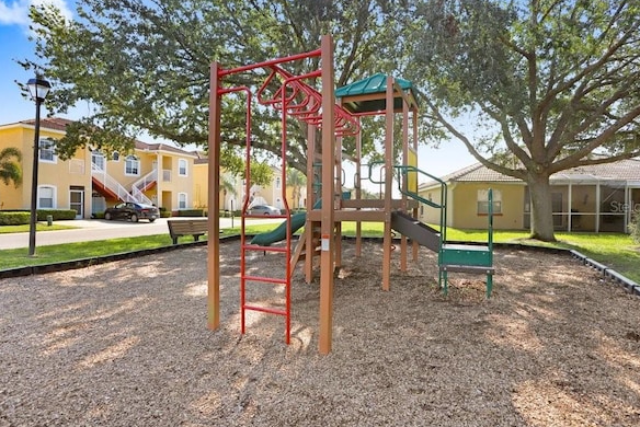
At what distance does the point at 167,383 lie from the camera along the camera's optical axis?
2999 millimetres

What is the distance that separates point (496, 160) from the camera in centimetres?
1481

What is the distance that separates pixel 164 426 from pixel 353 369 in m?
1.49

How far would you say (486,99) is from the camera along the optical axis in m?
9.08

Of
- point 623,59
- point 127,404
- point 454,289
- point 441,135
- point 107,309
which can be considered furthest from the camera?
point 441,135

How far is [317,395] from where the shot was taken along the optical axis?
2.83 meters

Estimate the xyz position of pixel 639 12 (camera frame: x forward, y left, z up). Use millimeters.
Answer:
(8823, -7508, 4729)

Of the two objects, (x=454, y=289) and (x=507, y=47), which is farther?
(x=507, y=47)

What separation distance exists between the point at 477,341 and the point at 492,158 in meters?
12.5

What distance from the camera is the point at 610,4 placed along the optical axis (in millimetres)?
9870

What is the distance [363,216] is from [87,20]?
11.2 metres

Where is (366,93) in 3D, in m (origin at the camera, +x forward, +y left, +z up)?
(6.53, -0.80, 2.07)

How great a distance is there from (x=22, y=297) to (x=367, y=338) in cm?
505

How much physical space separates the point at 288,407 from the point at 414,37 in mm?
9051

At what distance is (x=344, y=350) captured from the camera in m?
3.66

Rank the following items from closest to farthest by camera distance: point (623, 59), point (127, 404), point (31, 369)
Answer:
1. point (127, 404)
2. point (31, 369)
3. point (623, 59)

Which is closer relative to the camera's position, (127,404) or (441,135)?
(127,404)

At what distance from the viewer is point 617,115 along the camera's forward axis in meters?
12.3

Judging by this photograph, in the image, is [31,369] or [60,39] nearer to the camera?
[31,369]

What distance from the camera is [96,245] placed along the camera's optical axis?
1184 cm

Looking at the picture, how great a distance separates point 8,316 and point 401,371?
4.68m

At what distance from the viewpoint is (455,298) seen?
5.62 meters

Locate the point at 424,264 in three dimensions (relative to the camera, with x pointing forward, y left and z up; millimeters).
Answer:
(8668, -2372, -1148)
